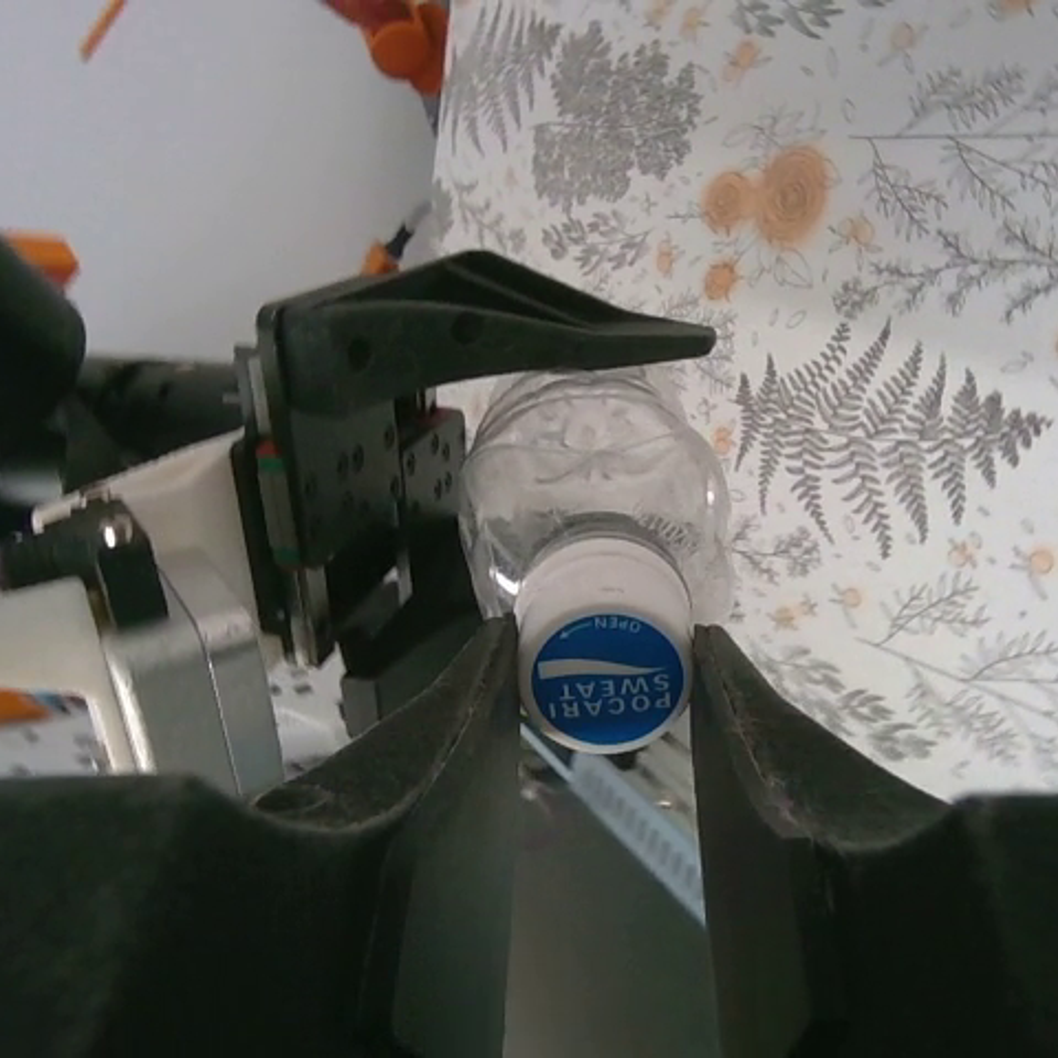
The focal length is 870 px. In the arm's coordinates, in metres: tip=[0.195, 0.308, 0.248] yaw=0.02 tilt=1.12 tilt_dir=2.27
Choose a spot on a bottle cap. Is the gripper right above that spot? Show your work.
Bottle cap: at (605, 662)
Spot straight below the gripper: (611, 636)
Offset right in the picture ≈ 0.023 m
Offset up in the picture ≈ 0.004 m
Picture right, in the arm's axes = (cos(yaw), sin(yaw)) = (cos(0.02), sin(0.02)) = (1.000, 0.020)
Picture up, in the arm's axes = (-sin(yaw), cos(yaw)) = (-0.020, 1.000)
Move = offset right × picture right + offset up × picture up = 0.023 × (1.000, 0.020) + 0.004 × (-0.020, 1.000) = (0.023, 0.004) m
Target = tip + move = (0.195, 0.308) + (0.023, 0.004) = (0.218, 0.312) m
Length of the move = √(0.023² + 0.004²) = 0.023 m
Lined up (within 0.02 m)? 0.023 ≥ 0.02, so no
